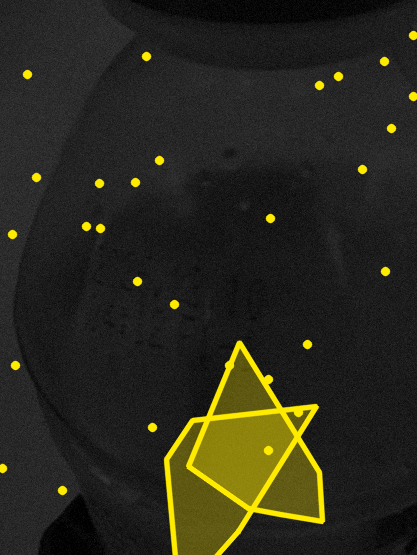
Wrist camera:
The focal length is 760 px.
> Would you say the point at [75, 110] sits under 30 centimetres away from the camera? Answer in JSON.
{"value": false}
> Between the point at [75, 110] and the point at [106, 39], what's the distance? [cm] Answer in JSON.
{"value_cm": 7.5}
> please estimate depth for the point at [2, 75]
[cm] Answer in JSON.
{"value_cm": 50.7}
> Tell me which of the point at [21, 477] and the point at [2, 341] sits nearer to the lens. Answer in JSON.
{"value": "point at [21, 477]"}
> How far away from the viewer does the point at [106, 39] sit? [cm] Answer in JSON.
{"value_cm": 51.0}
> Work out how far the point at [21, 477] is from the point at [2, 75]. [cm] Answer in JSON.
{"value_cm": 29.5}
